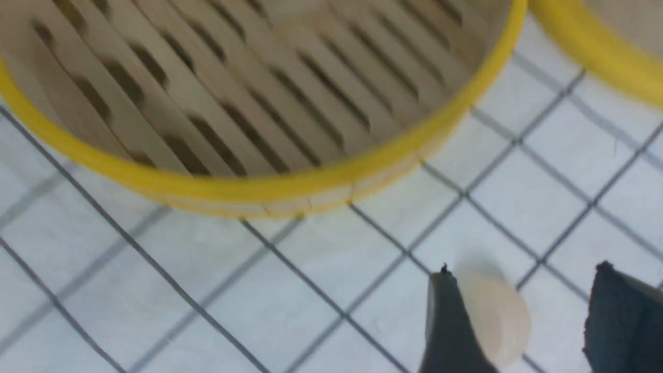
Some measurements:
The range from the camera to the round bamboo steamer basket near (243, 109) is 23 centimeters.
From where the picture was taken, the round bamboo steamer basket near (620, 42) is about 24 centimeters away.
